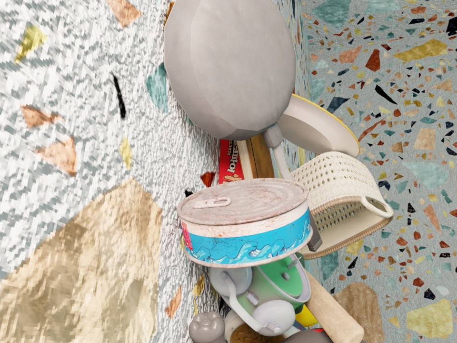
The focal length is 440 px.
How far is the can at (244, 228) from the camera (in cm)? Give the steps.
Edges: (182, 233), (309, 213)
Actual size: about 12.8 cm
Apparent size = sqrt((309 - 182)^2 + (233 - 213)^2) = 129 px
Distance = focal length * actual size / apparent size = 440 * 12.8 / 129 = 43.7 cm
